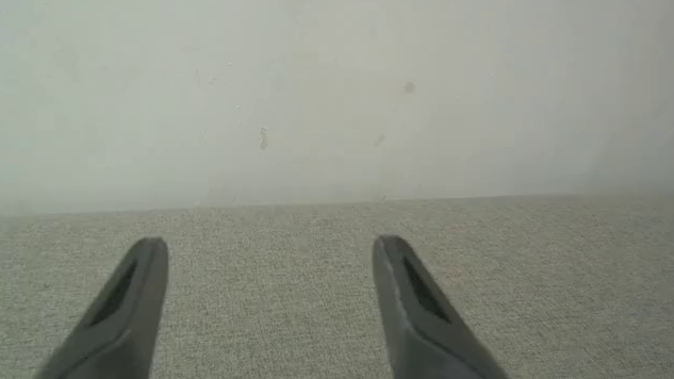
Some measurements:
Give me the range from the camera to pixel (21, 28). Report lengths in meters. 0.357 meters
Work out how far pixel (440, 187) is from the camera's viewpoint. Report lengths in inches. 20.8 inches
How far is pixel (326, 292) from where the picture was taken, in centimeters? 25.0 centimeters
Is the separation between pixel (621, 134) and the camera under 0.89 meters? yes
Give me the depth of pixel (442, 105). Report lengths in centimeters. 48.0 centimeters
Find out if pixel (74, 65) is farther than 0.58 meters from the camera no
